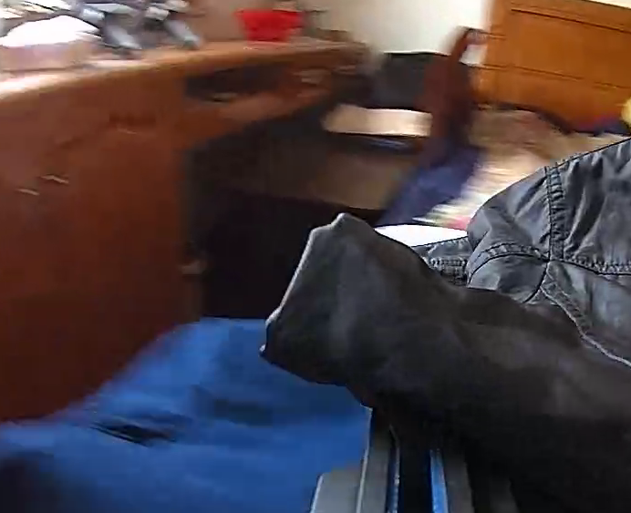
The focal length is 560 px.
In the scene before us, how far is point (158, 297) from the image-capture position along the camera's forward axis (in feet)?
3.456

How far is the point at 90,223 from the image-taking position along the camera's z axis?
831 mm

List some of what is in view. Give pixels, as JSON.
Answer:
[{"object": "blue cloth", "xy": [163, 436]}, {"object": "dark grey garment", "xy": [601, 327]}]

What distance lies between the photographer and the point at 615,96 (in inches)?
66.20

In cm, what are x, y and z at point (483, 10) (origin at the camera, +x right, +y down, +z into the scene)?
(58.7, -91.6, 185.7)

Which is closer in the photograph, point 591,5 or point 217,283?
point 217,283

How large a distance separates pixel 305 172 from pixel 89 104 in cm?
70.5

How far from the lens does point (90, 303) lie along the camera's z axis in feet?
2.810

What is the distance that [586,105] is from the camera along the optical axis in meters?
1.720

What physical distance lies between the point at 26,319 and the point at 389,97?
139.4 centimetres

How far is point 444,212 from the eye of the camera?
1000mm

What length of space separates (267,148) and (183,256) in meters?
0.555

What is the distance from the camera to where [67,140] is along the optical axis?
0.747 m

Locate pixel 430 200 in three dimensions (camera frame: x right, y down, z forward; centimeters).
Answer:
(21.8, -10.7, 104.9)

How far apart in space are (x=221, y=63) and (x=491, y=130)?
82.3 cm

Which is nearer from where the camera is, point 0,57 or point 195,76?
point 0,57

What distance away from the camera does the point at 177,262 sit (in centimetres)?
110.2

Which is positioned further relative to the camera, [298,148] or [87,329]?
[298,148]
